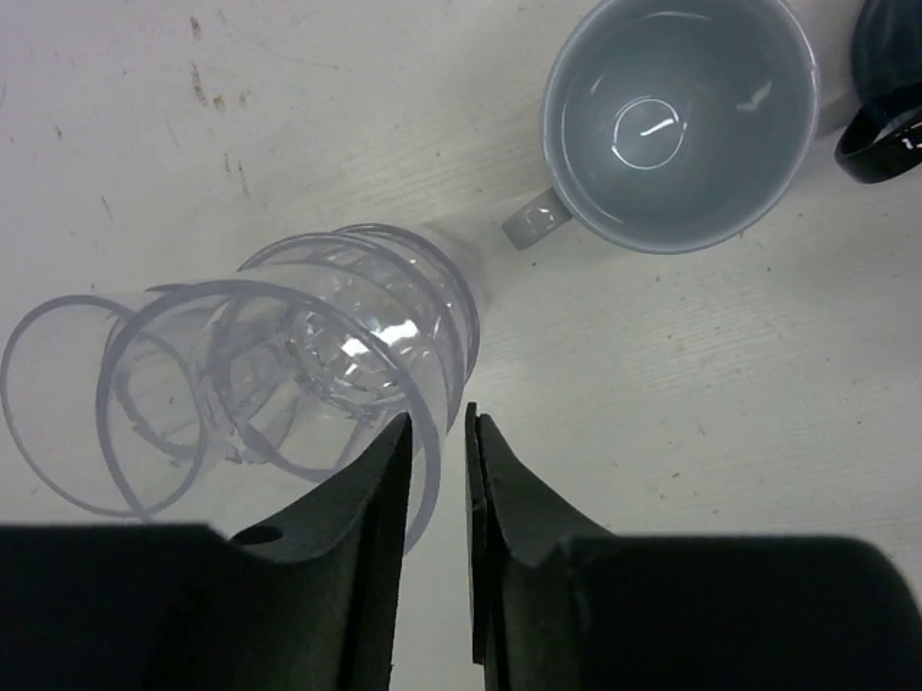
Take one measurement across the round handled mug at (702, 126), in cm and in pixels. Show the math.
Physical span ~ 8.4 cm
Endpoints: (540, 126), (816, 126)
Apparent span = 816 - 540 = 276 px
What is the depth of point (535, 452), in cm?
32.4
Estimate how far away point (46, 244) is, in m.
0.341
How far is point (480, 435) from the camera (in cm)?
12.7
